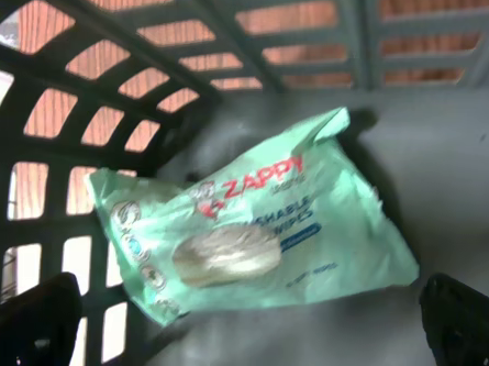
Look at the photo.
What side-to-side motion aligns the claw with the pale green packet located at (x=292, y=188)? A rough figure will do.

Right 17 millimeters

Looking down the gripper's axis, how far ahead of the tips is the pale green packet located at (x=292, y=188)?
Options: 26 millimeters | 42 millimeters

42 millimeters

